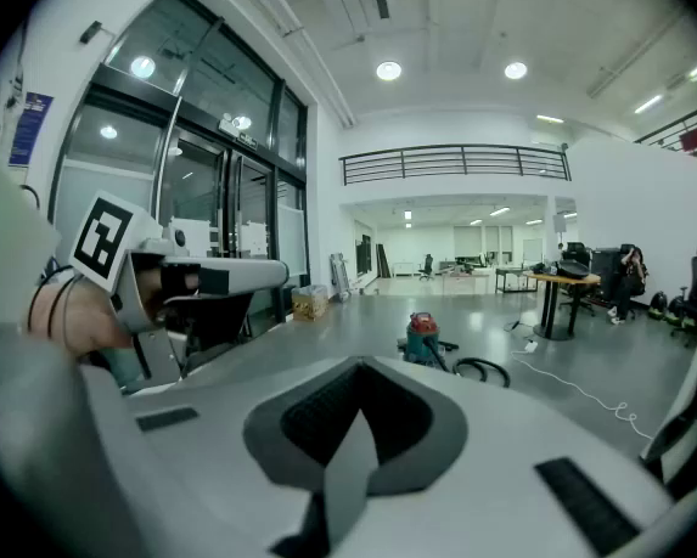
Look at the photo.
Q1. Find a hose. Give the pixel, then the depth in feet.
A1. (479, 366), 4.5ft

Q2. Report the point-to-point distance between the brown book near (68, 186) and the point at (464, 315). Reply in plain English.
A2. I don't see any brown book in this image.

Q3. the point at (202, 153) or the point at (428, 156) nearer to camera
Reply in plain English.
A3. Measured from the camera, the closer of the point at (202, 153) and the point at (428, 156) is the point at (202, 153).

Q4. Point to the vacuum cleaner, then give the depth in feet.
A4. (425, 338), 5.1ft

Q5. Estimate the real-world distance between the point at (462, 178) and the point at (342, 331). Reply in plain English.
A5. The actual distance between the point at (462, 178) and the point at (342, 331) is close to 13.8ft.

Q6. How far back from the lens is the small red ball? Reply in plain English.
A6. I can't spot any small red ball.

